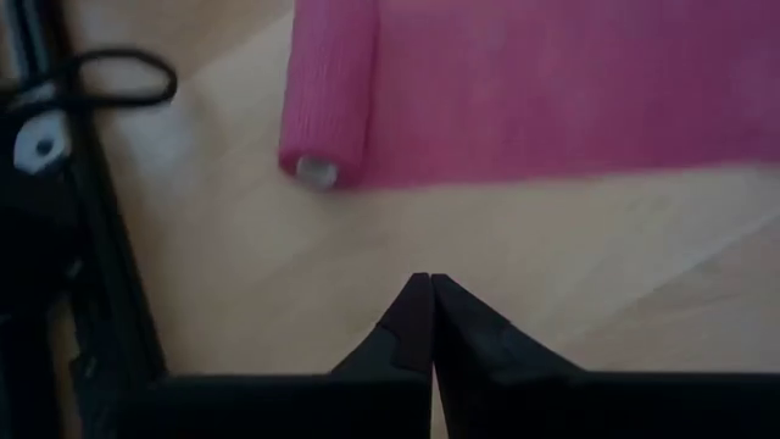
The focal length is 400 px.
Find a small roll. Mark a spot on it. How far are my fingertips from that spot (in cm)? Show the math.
Where the fingertips would meet: at (429, 292), depth ≈ 11.0 cm
Small roll: at (334, 29), depth ≈ 17.7 cm
Ahead = object depth − fingertip depth = 17.7 − 11.0 = 6.7 cm
Right of the fingertips ≈ -3.6 cm
Down from the fingertips ≈ -10.6 cm
Total distance = √(ahead² + right² + down²) = √(6.7² + (-3.6)² + (-10.6)²) = 13.0 cm
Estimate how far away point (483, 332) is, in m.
0.070
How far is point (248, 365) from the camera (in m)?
0.173
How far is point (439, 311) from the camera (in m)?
0.083
